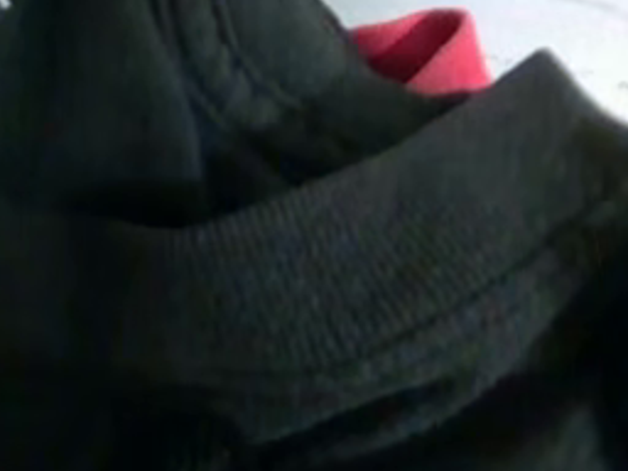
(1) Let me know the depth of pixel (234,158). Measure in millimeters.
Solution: Estimated at 118mm.
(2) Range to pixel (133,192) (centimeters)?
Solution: Estimated at 11.2cm.
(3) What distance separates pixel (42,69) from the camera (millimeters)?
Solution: Estimated at 108mm.
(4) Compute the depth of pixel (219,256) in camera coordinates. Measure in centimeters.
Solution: 10.4cm or so.
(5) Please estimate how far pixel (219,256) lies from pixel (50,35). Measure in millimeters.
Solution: About 40mm apart.
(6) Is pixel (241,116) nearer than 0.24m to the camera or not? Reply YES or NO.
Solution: YES
